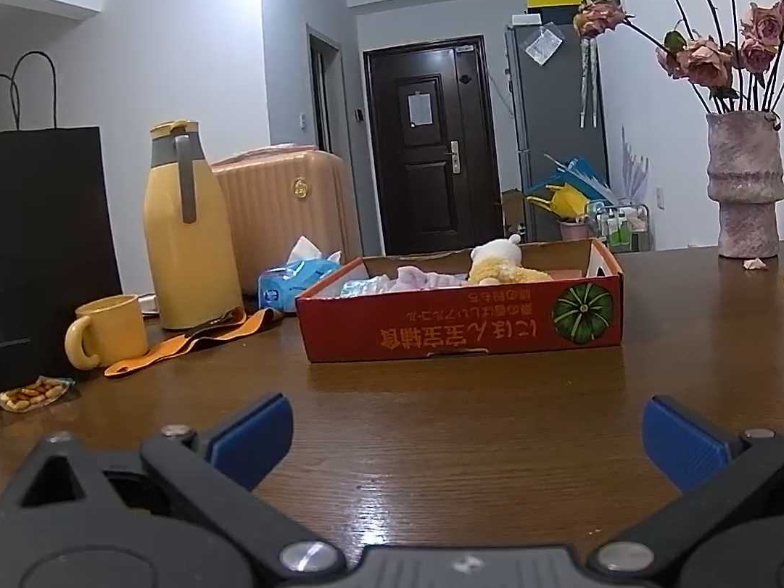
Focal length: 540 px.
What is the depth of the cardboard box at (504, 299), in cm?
53.8
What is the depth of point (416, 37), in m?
4.901
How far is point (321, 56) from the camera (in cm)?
409.2
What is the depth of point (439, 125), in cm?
509.3
